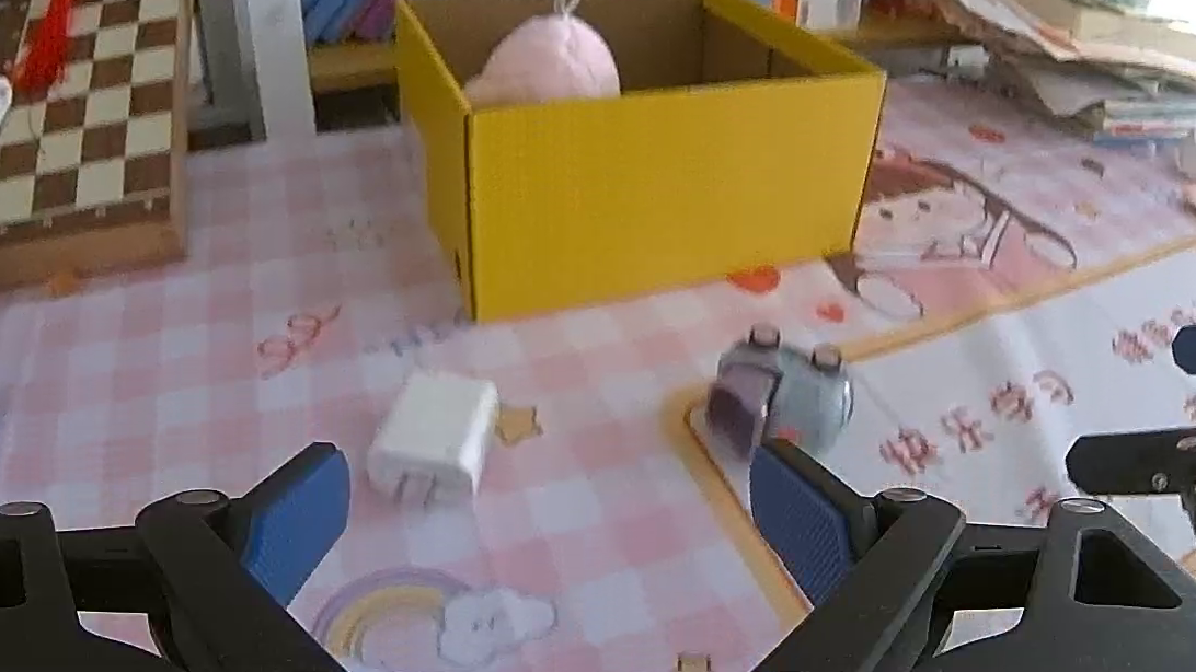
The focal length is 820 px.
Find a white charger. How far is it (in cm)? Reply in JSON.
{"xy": [430, 442], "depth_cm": 31.5}
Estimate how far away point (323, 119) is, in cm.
65.4
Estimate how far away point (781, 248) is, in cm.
46.4
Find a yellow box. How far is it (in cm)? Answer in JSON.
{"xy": [728, 157], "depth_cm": 41.3}
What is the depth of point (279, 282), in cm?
45.0
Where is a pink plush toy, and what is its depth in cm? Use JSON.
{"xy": [552, 57], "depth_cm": 40.3}
